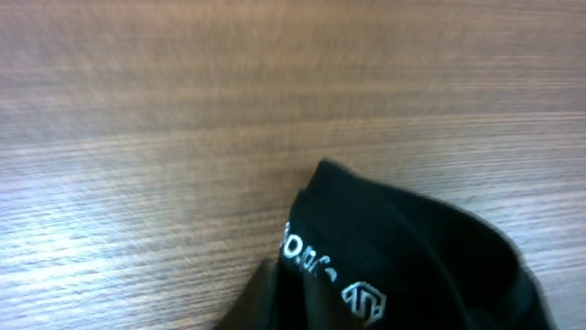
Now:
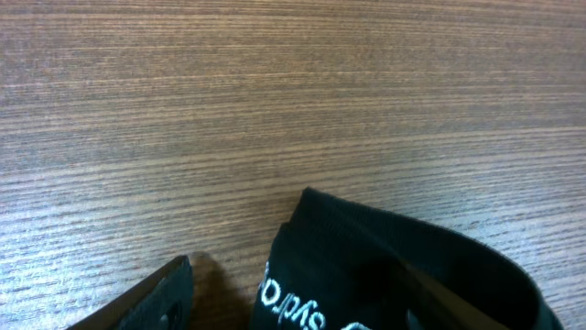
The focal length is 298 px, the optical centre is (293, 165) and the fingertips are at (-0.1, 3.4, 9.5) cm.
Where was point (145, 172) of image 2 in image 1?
[174, 144]
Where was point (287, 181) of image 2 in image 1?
[301, 154]
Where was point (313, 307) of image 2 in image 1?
[326, 262]
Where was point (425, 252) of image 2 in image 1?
[424, 220]
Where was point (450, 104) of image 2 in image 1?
[456, 88]
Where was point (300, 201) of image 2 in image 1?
[316, 171]
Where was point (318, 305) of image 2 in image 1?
[330, 261]
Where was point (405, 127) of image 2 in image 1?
[412, 108]
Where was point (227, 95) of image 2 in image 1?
[249, 77]
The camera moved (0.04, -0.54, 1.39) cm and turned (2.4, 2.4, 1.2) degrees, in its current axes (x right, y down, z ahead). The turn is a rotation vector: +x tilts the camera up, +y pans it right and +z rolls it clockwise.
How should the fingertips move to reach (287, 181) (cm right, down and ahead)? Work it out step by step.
In image 1: (301, 154)
Lens distortion: small
Corrected for the turn = (301, 154) rotated by (-2.4, -2.4, -1.2) degrees = (288, 166)
Parallax in y = 166 − 181 = -15 px
Pixels from centre = 166 − 165 = 1 px
Depth = (focal length × move down − pixels from centre × move ahead) / parallax = (298 × (-0.54) − 1 × 1.39) / (-15) = (-160.92 − 1.39) / (-15) = -162.31 / (-15) = 10.8 cm
Right of the camera = (x − centre x) × depth / focal length = (287 − 293) × 10.8 / 298 = -0.2 cm
Down from the camera = (y − centre y) × depth / focal length = (181 − 165) × 10.8 / 298 = 0.6 cm
From the fingertips = (right, down, depth) − fingertips = (-0.2, 0.6, 10.8) − (-0.1, 3.4, 9.5) = (-0.1, -2.8, 1.3) cm
Between the fingers? no
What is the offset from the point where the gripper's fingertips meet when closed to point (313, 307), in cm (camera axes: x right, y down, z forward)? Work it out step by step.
In image 1: (326, 262)
Lens distortion: small
Corrected for the turn = (326, 262) rotated by (-2.4, -2.4, -1.2) degrees = (316, 275)
Parallax in y = 275 − 307 = -32 px
Pixels from centre = 275 − 165 = 110 px
Depth = (focal length × move down − pixels from centre × move ahead) / parallax = (298 × (-0.54) − 110 × 1.39) / (-32) = (-160.92 − 152.9) / (-32) = -313.82 / (-32) = 9.8 cm
Right of the camera = (x − centre x) × depth / focal length = (313 − 293) × 9.8 / 298 = 0.7 cm
Down from the camera = (y − centre y) × depth / focal length = (307 − 165) × 9.8 / 298 = 4.7 cm
From the fingertips = (right, down, depth) − fingertips = (0.7, 4.7, 9.8) − (-0.1, 3.4, 9.5) = (0.8, 1.3, 0.3) cm
Between the fingers? maybe
